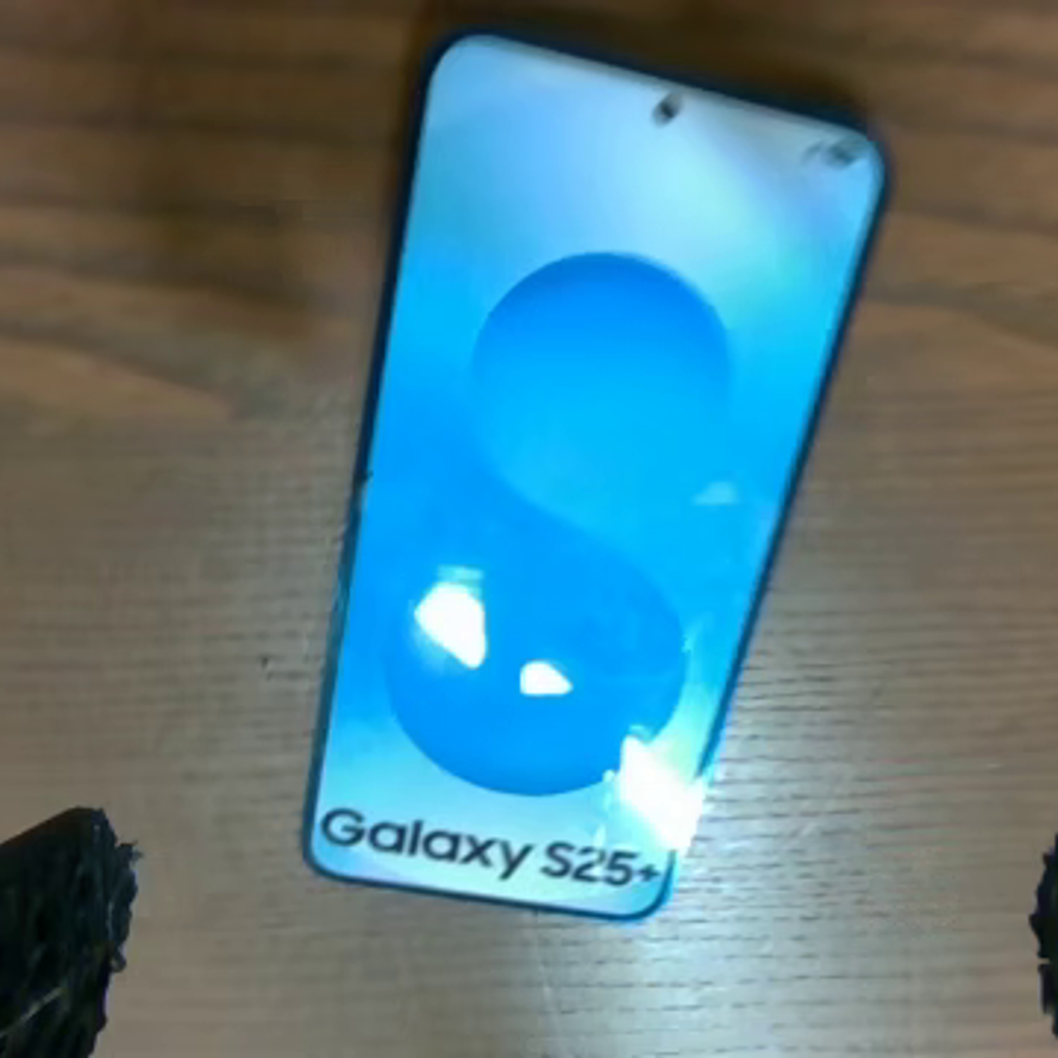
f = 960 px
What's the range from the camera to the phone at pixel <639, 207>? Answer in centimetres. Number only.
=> 14.8
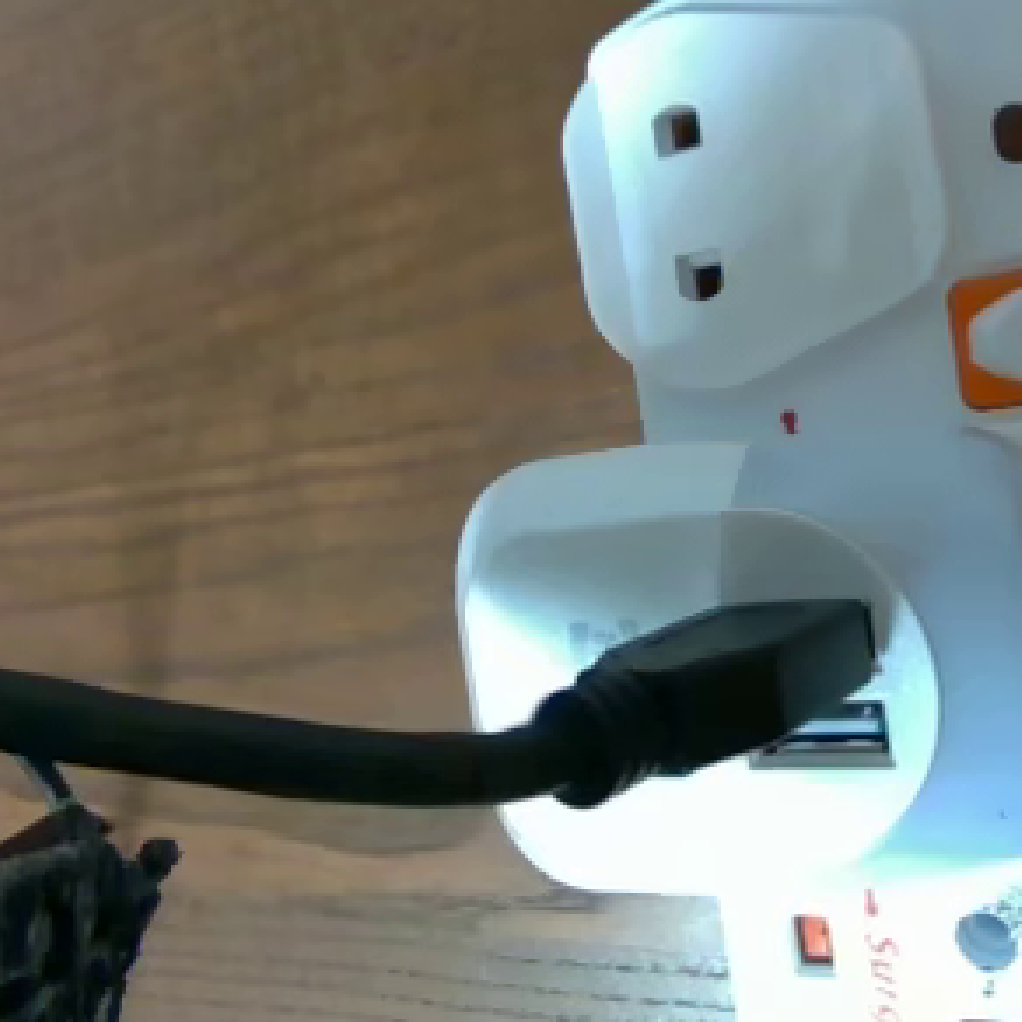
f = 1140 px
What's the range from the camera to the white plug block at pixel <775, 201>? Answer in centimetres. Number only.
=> 13.8
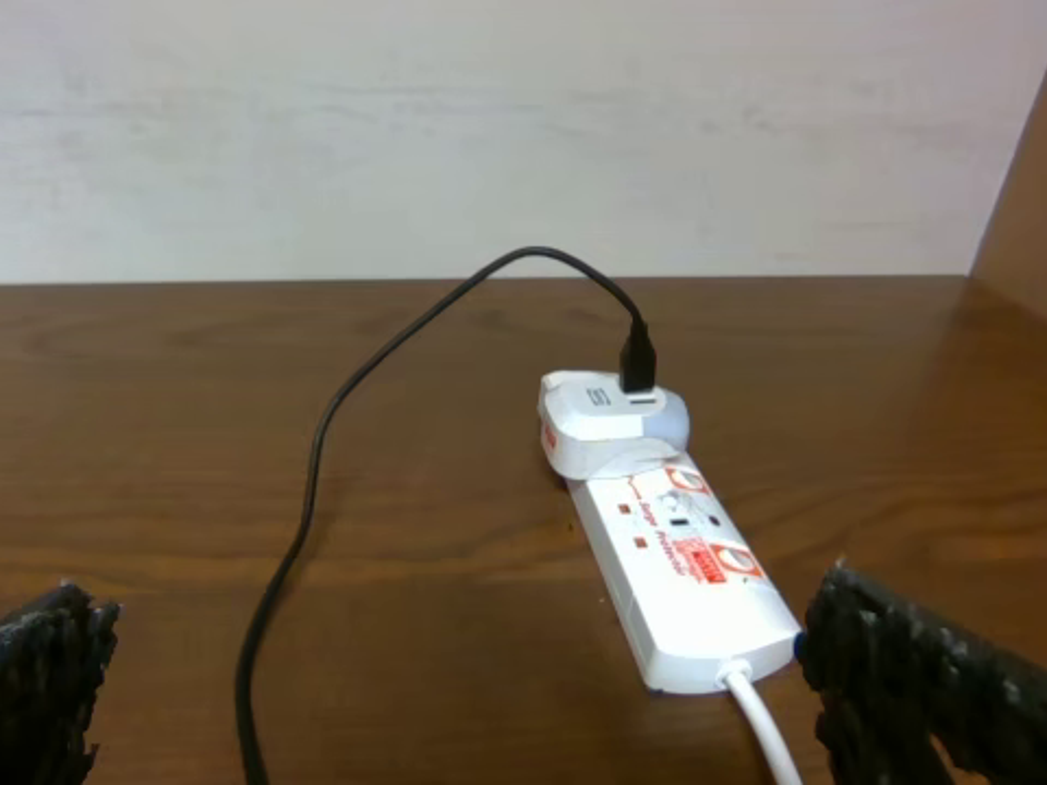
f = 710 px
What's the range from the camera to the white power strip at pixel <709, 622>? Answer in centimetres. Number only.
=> 26.9
